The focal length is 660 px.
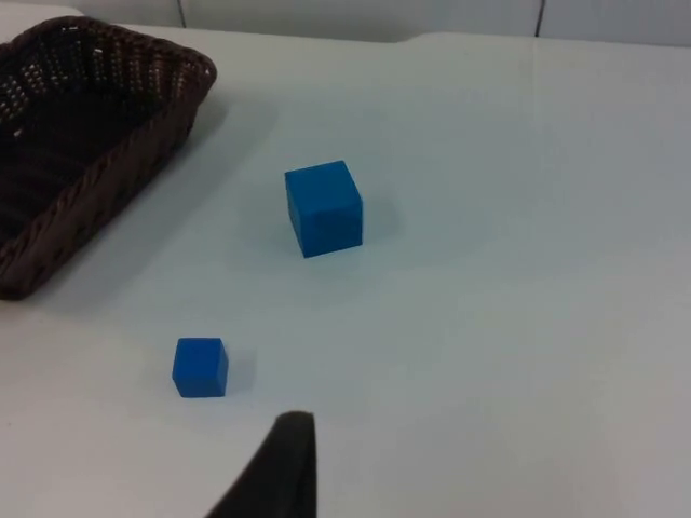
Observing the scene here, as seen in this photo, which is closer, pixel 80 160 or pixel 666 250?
pixel 666 250

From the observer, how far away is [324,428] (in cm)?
42.4

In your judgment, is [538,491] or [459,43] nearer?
[538,491]

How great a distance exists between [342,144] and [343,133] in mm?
16

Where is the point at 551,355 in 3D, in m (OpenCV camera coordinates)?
(0.143, 0.054, 0.457)

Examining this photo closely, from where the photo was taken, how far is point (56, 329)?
47.9cm

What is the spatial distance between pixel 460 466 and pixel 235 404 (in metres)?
0.150

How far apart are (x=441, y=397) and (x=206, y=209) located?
25.7 centimetres

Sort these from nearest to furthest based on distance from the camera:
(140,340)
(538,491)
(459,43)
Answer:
(538,491) < (140,340) < (459,43)

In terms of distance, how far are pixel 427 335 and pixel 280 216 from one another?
0.167m

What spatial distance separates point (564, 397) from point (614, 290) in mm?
106

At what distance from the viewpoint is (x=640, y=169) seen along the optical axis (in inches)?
22.82

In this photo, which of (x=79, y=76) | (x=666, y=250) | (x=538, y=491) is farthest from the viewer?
(x=79, y=76)

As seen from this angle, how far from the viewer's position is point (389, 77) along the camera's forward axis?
2.224 ft

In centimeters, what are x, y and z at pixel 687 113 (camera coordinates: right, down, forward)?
(32.5, -15.6, 63.0)

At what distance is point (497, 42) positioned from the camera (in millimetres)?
716

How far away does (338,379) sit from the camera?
448 mm

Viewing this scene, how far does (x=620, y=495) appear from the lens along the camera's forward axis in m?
0.393

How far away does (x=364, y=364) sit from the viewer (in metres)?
0.455

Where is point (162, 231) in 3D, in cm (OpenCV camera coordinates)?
(-14.9, -3.8, 54.1)

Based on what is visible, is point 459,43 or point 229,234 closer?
point 229,234

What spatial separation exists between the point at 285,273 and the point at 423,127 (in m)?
0.216

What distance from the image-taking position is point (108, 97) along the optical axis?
0.639 meters
